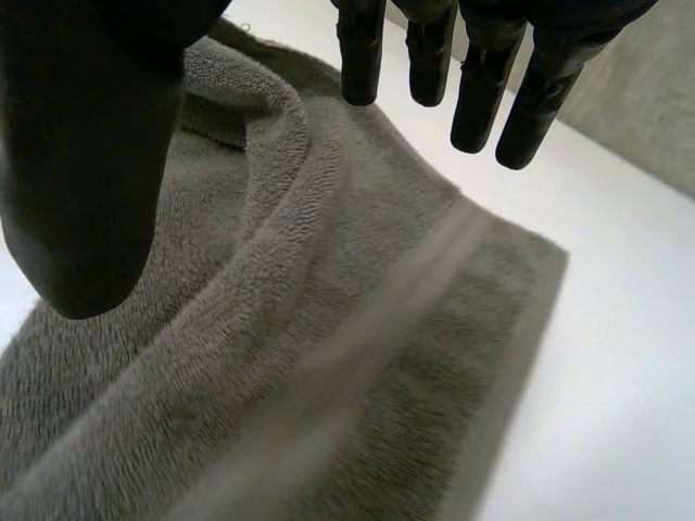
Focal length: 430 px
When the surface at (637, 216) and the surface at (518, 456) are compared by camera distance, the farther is the surface at (637, 216).
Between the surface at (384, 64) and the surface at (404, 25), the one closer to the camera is the surface at (384, 64).
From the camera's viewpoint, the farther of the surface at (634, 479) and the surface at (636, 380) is the surface at (636, 380).
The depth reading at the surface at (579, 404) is 0.245m.
